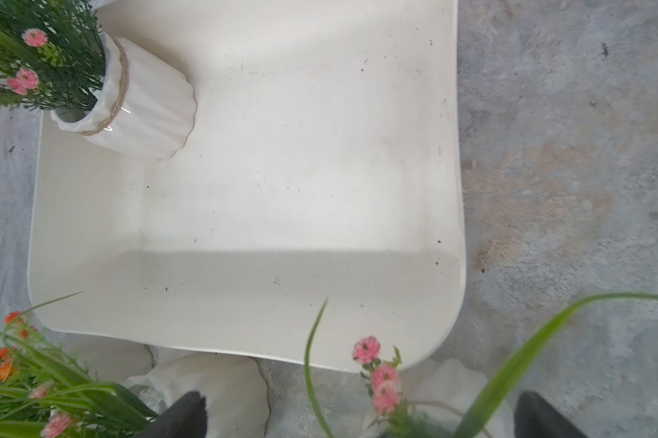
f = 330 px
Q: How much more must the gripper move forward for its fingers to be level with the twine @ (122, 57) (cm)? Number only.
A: 21.9
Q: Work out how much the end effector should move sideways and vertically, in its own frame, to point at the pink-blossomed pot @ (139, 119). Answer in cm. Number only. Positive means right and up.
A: -19.4, 3.9
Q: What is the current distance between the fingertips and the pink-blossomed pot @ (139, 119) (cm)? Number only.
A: 29.6
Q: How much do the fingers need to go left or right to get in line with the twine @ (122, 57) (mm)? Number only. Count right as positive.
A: -193
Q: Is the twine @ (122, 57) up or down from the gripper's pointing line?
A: up
